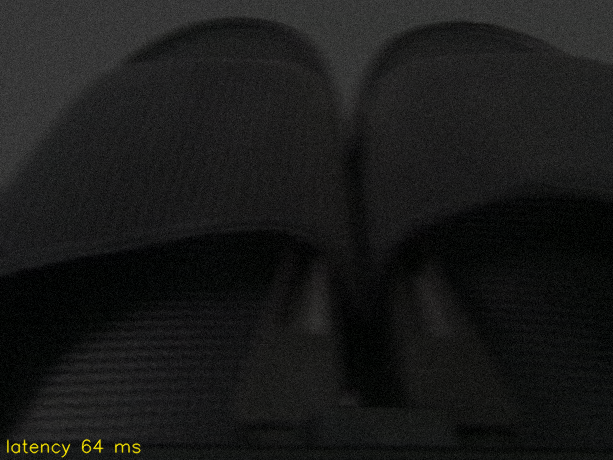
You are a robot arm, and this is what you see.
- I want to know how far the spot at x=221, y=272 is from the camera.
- 10.8 cm.
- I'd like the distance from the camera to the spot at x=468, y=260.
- 10.6 cm.
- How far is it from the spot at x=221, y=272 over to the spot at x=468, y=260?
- 6.4 cm.
